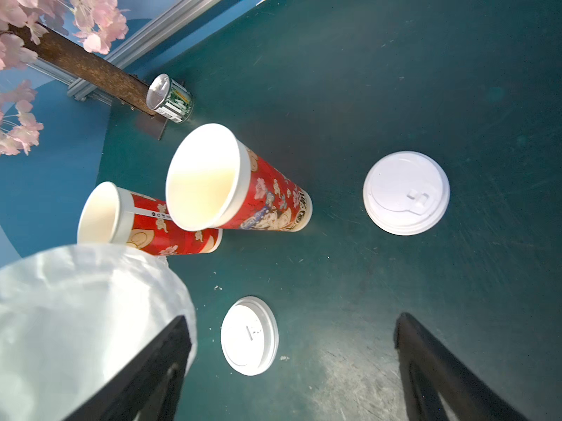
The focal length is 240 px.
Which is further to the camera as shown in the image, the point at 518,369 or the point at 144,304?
the point at 518,369

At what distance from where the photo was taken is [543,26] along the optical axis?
0.23 meters

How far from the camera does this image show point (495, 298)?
220 millimetres

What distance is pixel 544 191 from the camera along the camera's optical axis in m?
0.21

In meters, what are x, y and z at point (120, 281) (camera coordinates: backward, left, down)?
(-0.129, 0.085, 0.035)

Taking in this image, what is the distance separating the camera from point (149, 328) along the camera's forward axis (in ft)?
0.42

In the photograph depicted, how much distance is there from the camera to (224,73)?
1.593 ft

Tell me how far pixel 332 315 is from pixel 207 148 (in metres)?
0.23

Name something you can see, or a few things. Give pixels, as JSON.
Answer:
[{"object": "paper", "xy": [59, 320]}]

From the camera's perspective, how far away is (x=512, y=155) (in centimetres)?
22.9

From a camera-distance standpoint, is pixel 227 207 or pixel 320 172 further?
pixel 320 172

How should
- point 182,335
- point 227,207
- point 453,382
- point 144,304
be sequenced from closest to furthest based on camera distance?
point 453,382
point 182,335
point 144,304
point 227,207

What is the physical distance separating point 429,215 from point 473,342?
116 mm

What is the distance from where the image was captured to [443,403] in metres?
0.08

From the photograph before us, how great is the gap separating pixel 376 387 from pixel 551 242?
21.1cm

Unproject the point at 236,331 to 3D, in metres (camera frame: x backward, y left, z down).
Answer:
(-0.341, 0.062, 0.157)

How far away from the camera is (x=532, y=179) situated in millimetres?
219
